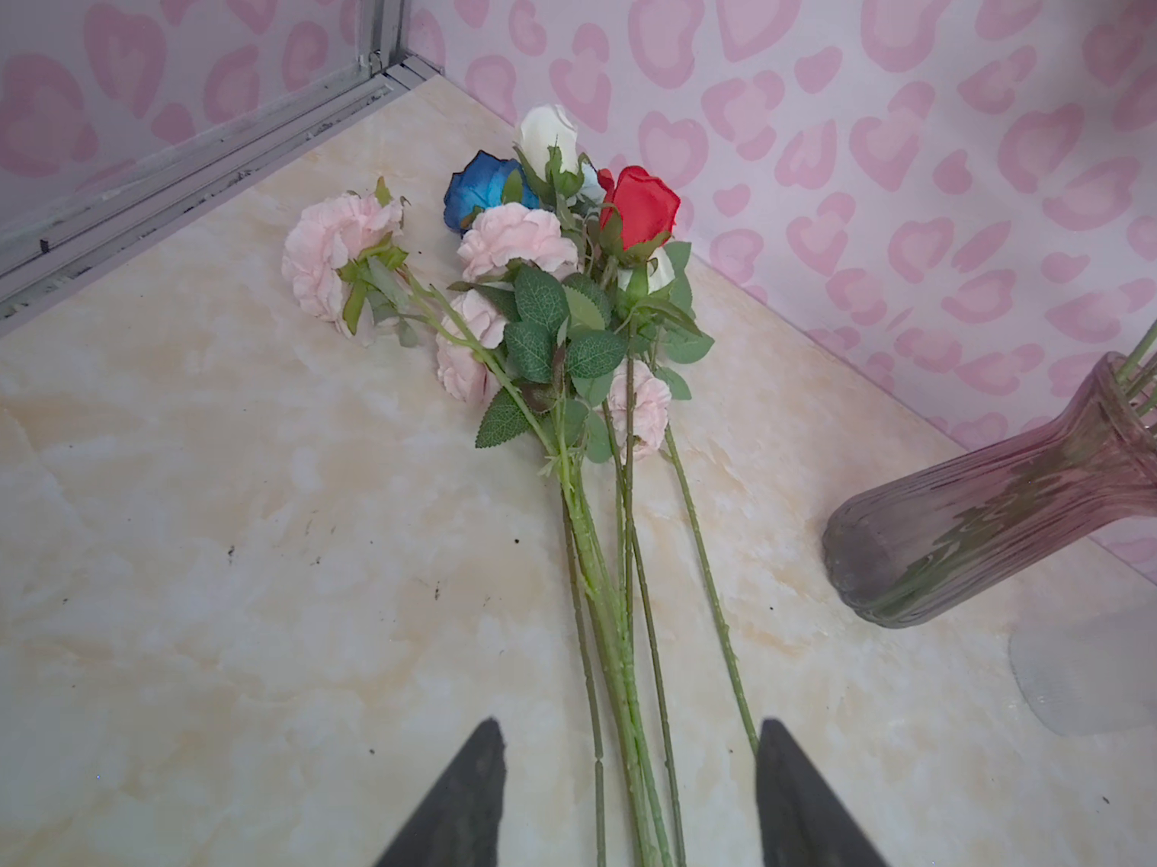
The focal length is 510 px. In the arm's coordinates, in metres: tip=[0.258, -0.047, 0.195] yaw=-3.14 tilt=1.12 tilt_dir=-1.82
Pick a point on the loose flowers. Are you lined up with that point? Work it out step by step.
Loose flowers: at (547, 315)
Spot straight below the gripper: (430, 801)
Error right in the picture ≈ 0.008 m
Error up in the picture ≈ 0.229 m
Picture right, in the arm's axes = (cos(yaw), sin(yaw)) = (cos(-3.14), sin(-3.14)) = (-1.000, -0.002)
Picture up, in the arm's axes = (-sin(yaw), cos(yaw)) = (0.002, -1.000)
Move = error right · picture right + error up · picture up = 0.008 · (-1.000, -0.002) + 0.229 · (0.002, -1.000) = (-0.008, -0.229) m
Target = tip + move = (0.258, -0.047) + (-0.008, -0.229) = (0.250, -0.276) m
Length of the move = √((-0.008)² + (-0.229)²) = 0.229 m
Lined up (within 0.02 m)? 0.229 ≥ 0.02, so no
